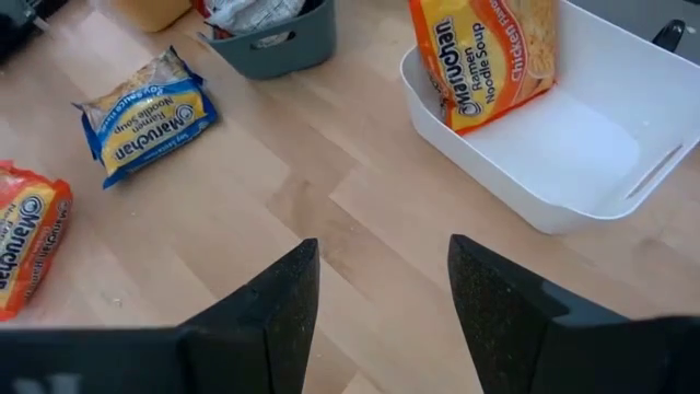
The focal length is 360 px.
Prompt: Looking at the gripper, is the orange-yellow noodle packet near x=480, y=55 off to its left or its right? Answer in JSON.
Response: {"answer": "right"}

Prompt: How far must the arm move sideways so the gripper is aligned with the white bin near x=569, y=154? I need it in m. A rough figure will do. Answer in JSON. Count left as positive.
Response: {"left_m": -0.19}

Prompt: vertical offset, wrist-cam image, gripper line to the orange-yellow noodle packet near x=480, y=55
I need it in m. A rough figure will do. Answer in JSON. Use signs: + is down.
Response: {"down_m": -0.06}

